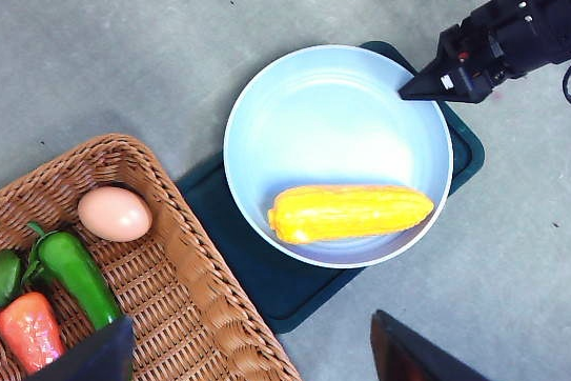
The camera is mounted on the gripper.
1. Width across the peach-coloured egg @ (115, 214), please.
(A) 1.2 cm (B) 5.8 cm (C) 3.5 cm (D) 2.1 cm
(B)
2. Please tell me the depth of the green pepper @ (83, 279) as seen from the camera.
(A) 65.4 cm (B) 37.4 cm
(B)
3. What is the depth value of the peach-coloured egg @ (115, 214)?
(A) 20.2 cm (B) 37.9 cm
(B)
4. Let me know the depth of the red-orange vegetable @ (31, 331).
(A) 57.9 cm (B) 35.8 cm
(B)
